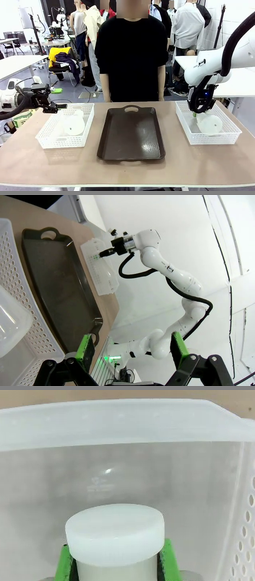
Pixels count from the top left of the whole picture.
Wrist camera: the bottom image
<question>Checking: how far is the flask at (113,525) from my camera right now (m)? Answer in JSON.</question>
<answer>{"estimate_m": 0.129}</answer>
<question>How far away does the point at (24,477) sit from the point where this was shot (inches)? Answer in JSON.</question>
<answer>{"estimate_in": 5.9}</answer>
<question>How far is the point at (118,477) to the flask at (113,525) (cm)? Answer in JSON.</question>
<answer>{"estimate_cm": 3.7}</answer>
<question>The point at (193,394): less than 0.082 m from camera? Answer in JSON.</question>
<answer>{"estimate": false}</answer>
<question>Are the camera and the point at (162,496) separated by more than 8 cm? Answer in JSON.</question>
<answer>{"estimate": true}</answer>
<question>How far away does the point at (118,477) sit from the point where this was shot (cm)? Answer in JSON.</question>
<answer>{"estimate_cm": 15.7}</answer>
